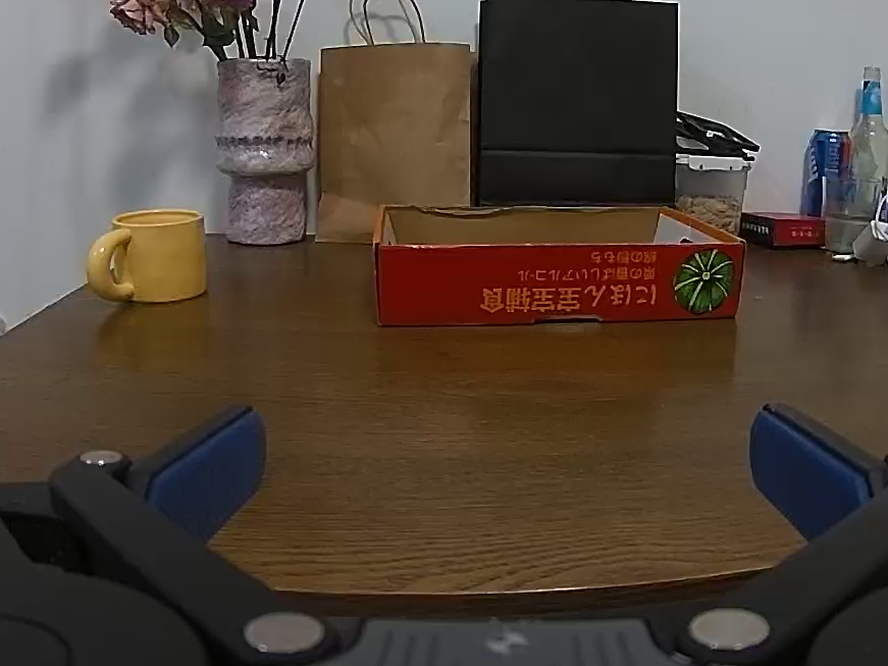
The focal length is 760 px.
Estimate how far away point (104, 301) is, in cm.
66.3
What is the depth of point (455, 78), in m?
0.981
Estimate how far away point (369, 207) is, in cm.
99.1
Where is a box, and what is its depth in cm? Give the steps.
Pixel: (522, 262)
Edges: (374, 265), (742, 265)
Apparent size = 742 − 374 = 368 px
Real size ≈ 32.5 cm
Depth = focal length × real size / apparent size = 760 × 32.5 / 368 = 67.1 cm
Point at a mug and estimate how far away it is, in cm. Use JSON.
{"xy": [154, 257], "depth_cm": 65.9}
